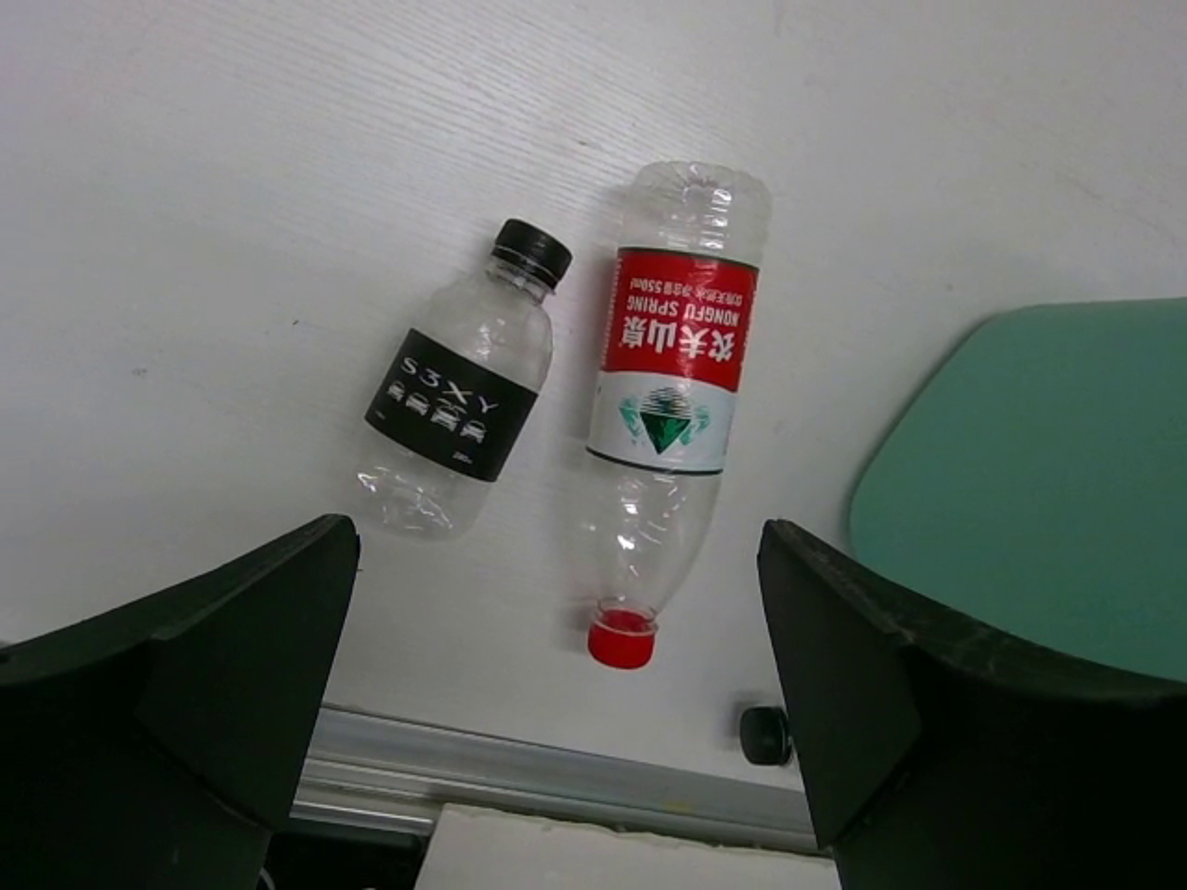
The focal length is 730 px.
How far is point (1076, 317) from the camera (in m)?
0.331
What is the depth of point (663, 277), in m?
0.295
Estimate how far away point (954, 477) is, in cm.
33.2
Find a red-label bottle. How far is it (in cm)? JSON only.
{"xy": [668, 399], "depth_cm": 30.2}
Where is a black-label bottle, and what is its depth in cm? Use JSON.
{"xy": [460, 405], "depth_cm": 28.3}
